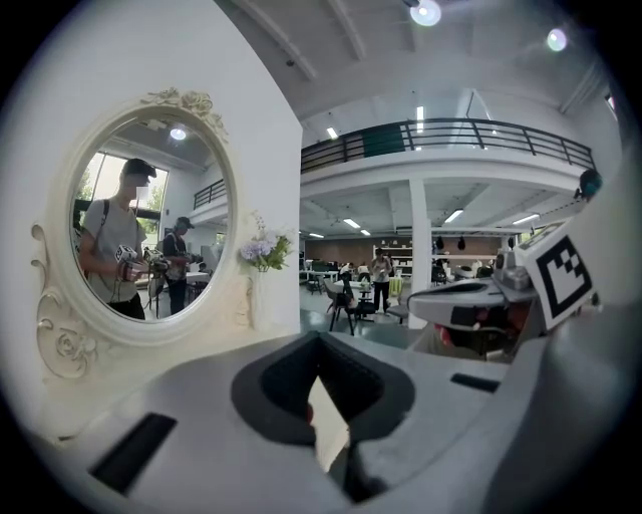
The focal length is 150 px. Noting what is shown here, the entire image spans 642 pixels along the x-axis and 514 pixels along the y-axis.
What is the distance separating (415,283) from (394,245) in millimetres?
2392

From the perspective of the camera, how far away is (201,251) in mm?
384

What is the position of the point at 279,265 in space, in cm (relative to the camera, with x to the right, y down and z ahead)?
(-13.9, 3.0, 51.4)

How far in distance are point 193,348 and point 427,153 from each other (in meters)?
3.264

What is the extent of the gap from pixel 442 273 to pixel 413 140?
246.4 cm

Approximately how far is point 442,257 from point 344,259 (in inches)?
119.99

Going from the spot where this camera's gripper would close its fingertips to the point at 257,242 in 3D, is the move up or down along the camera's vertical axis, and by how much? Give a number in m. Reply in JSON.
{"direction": "up", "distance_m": 0.096}

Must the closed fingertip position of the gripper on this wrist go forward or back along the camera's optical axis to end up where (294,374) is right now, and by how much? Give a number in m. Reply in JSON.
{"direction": "back", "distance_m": 0.040}

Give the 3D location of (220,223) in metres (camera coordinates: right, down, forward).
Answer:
(-0.324, -0.110, 0.438)

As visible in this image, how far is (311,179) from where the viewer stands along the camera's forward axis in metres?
2.979

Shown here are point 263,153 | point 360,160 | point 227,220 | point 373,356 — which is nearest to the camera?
point 373,356

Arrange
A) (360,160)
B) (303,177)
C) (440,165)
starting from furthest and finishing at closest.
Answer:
(303,177)
(360,160)
(440,165)

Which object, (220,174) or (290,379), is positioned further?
(220,174)

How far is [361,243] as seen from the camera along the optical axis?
4.628 m

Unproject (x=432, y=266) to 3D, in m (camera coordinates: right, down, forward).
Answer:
(1.795, 0.151, 2.067)

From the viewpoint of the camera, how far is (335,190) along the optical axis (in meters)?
2.816

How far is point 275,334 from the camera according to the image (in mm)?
474

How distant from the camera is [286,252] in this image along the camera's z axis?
21.14 inches

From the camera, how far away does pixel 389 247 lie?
424.3 centimetres

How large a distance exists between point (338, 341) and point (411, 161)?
2924mm

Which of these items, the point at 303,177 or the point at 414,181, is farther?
the point at 303,177

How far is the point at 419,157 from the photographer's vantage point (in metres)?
1.921

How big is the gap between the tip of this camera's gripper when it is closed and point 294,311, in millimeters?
750

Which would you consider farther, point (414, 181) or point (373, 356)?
point (414, 181)

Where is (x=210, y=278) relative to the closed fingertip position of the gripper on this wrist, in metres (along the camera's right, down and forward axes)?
(-0.343, 0.013, 0.295)

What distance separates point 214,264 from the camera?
422 millimetres

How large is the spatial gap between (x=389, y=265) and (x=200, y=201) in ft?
11.889
